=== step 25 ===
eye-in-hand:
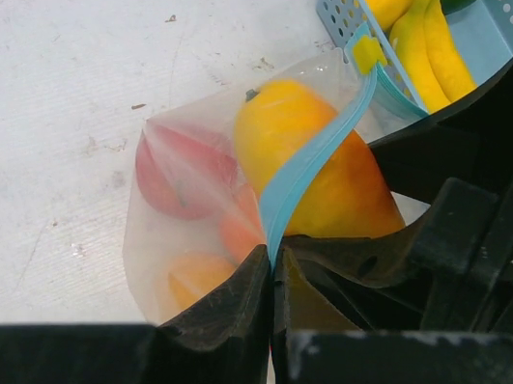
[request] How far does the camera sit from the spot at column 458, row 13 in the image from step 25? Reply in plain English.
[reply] It's 44.9 centimetres away.
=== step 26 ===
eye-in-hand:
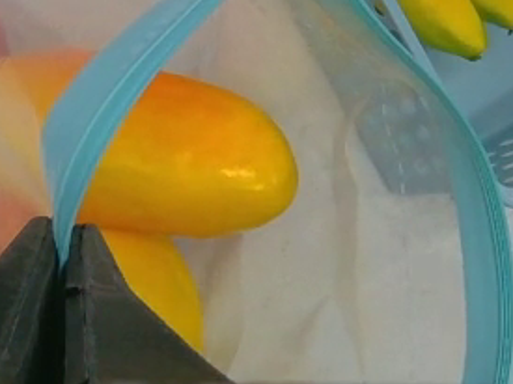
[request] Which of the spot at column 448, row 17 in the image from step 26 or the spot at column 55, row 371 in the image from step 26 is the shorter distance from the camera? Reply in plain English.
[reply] The spot at column 55, row 371 in the image from step 26 is nearer.
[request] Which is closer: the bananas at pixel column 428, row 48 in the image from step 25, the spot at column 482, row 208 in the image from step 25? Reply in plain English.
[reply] I'd say the spot at column 482, row 208 in the image from step 25.
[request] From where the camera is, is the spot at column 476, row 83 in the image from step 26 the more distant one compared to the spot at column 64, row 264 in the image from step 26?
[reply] Yes
